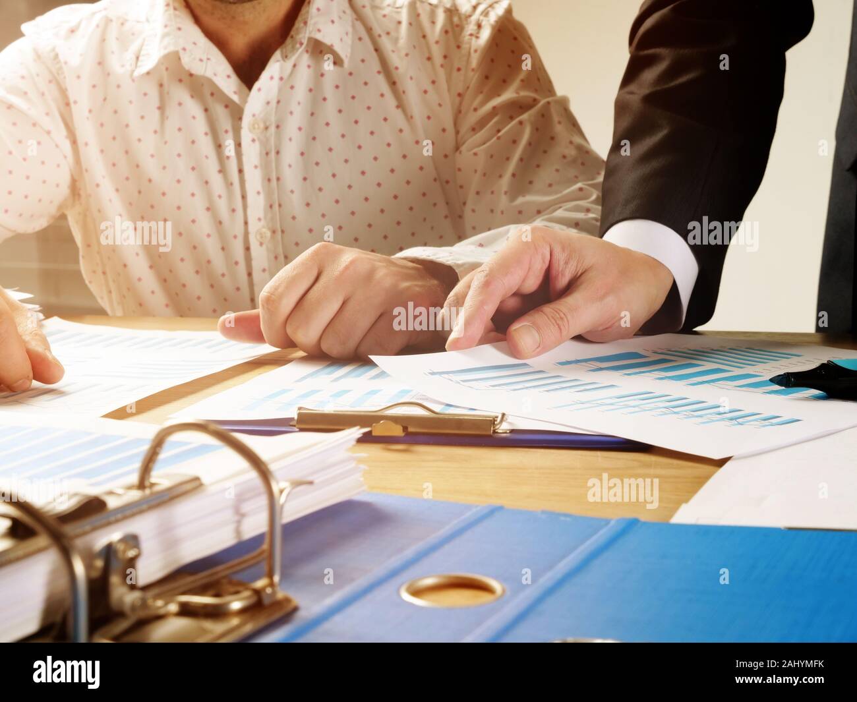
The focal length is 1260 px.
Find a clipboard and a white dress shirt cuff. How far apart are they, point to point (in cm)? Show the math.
Clipboard: pixel (428, 428), depth: about 59.5 cm
White dress shirt cuff: pixel (662, 253), depth: about 80.5 cm
Difference in the image plane: about 17.9 cm
Depth difference = 80.5 - 59.5 = 21.0 cm
Total distance = sqrt(difference in the image plane^2 + depth difference^2) = sqrt(17.9^2 + 21.0^2) = 27.6 cm
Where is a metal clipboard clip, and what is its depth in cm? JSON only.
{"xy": [399, 422], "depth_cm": 60.1}
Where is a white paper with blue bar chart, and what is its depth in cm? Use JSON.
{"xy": [324, 393], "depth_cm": 67.1}
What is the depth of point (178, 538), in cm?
43.0
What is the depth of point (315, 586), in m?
0.434
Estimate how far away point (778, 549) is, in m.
0.458
